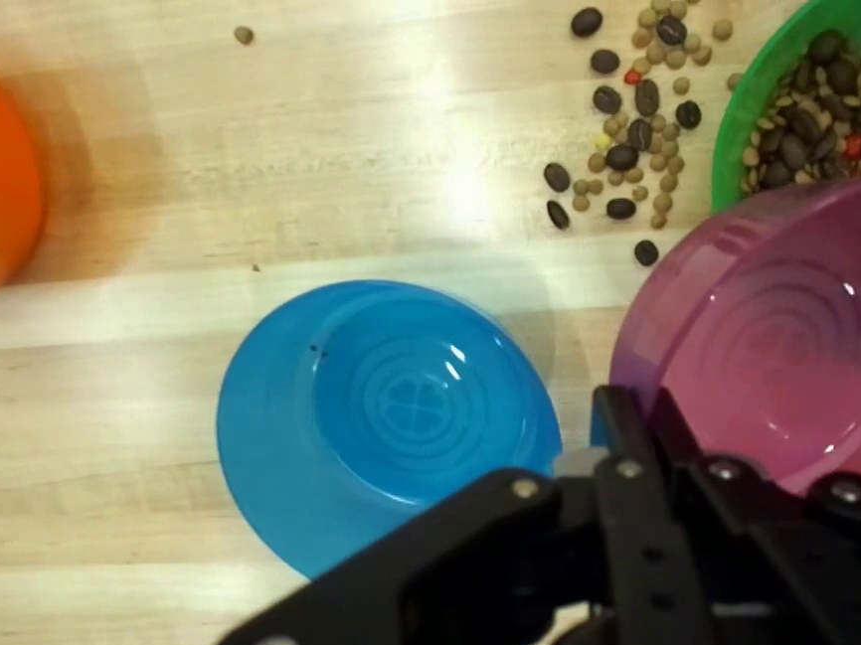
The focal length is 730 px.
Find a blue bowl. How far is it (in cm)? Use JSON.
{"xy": [387, 401], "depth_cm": 28.8}
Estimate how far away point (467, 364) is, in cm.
27.9
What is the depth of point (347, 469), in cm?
29.6
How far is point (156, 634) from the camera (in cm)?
34.3
